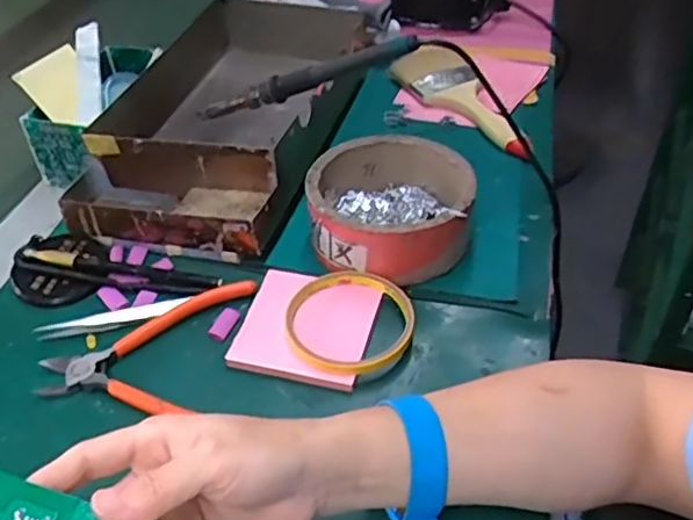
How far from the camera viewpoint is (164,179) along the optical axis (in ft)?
1.73

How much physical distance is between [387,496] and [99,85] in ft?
1.49

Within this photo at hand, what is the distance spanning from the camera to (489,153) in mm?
602

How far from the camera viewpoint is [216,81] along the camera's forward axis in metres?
0.69

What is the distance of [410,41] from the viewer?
1.636 feet

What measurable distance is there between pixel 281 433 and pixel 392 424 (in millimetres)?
57

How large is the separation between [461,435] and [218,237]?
9.48 inches

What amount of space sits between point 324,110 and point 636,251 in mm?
985

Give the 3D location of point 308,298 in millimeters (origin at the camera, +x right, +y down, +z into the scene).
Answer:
(-27, 28, 473)

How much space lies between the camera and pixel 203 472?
26.1cm

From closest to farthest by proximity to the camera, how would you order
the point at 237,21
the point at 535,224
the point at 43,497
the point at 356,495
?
1. the point at 43,497
2. the point at 356,495
3. the point at 535,224
4. the point at 237,21

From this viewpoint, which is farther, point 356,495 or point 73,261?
point 73,261

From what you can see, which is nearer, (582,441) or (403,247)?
(582,441)

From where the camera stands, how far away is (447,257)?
473 millimetres

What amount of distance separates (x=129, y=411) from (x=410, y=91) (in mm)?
421

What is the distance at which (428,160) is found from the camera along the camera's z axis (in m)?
0.52

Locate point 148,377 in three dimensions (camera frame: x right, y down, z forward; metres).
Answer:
(-0.128, 0.076, 0.429)

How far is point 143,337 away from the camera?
448 millimetres

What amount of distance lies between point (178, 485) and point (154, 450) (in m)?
0.03

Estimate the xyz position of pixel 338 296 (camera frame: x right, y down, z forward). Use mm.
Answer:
(-6, 26, 473)

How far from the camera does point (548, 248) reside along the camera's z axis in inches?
20.08

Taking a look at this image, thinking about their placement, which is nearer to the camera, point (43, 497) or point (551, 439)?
point (43, 497)

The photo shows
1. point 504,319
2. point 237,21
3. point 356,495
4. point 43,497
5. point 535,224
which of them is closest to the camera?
point 43,497
